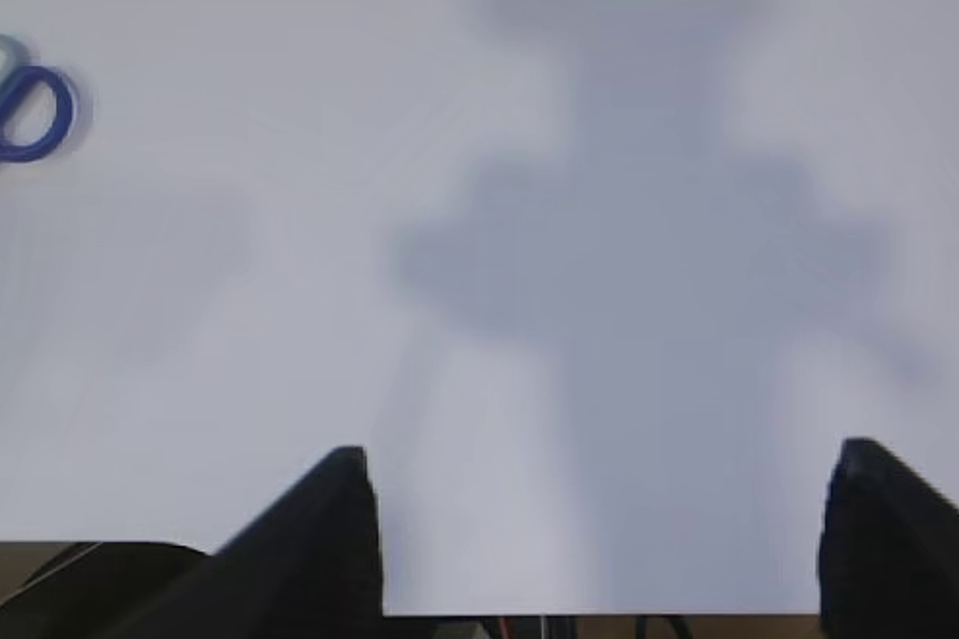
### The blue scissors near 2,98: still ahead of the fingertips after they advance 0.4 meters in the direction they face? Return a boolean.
false

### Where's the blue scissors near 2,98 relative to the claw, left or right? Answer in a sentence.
The side of the gripper that the blue scissors near 2,98 is on is the left.

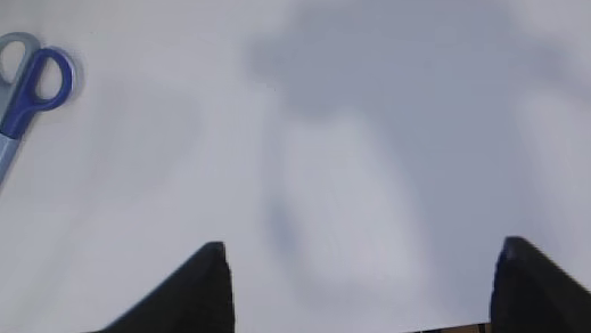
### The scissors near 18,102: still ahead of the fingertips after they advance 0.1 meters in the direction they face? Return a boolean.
true

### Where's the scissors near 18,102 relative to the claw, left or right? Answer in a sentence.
The side of the gripper that the scissors near 18,102 is on is the left.

